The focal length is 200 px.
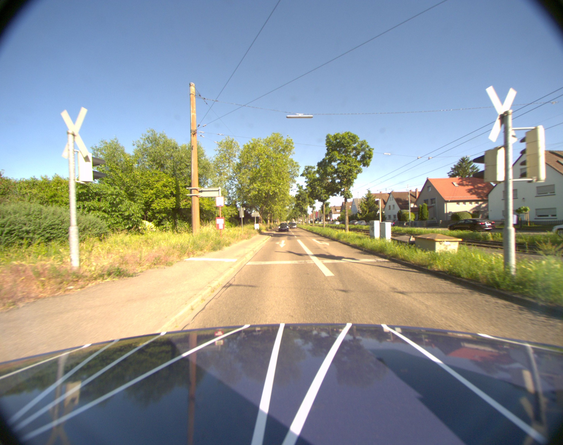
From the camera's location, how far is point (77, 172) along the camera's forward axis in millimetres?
4962

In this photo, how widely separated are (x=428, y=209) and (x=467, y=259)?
130 ft

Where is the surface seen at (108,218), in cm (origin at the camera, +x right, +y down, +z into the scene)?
(-1204, -47, 1369)

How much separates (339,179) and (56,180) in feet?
68.8

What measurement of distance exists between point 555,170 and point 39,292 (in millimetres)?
41589

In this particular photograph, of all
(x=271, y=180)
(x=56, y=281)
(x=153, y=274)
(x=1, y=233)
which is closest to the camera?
(x=56, y=281)

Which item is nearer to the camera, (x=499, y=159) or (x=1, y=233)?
(x=499, y=159)

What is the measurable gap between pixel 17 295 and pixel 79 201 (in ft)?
47.9

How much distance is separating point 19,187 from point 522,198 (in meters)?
48.3

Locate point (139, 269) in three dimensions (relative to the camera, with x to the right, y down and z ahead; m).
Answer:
(-4.25, 1.33, 5.88)

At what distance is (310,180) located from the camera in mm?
37499

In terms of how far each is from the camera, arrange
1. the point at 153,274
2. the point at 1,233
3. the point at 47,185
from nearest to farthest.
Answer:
the point at 153,274
the point at 1,233
the point at 47,185

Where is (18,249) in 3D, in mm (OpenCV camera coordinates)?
(-9525, 888, 7121)

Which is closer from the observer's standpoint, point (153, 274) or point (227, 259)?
point (153, 274)

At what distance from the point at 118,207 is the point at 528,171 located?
63.2 ft

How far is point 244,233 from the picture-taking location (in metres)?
18.9

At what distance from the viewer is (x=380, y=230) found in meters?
11.9

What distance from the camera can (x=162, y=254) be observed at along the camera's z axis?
720 cm

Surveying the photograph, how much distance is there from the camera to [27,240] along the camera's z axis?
7.23m

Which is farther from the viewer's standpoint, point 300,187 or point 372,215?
point 372,215

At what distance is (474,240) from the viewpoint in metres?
13.6

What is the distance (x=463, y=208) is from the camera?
3718 cm

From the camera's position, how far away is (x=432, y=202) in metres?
40.8
